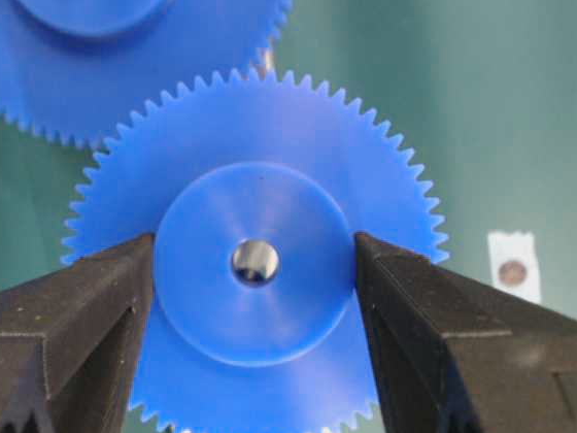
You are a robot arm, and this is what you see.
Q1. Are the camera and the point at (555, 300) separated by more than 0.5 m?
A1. No

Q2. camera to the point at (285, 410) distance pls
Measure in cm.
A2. 15.4 cm

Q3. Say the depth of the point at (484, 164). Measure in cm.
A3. 21.5 cm

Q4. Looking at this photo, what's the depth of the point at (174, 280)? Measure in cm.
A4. 14.8 cm

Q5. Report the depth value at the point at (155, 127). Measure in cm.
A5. 15.4 cm

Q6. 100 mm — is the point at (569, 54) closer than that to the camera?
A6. No

